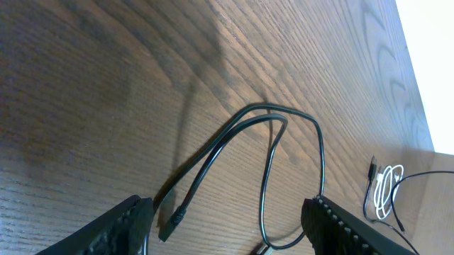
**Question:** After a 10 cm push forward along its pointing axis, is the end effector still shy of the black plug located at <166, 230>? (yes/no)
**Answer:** no

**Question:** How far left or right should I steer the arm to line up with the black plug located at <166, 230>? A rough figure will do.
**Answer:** The lateral move that lines the hand up with the black plug located at <166, 230> is 4 cm to the left.

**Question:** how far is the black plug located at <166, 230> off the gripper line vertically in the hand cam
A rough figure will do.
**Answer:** In the eye-in-hand camera, the up/down gap between the gripper's aim and the black plug located at <166, 230> is 7 cm down.

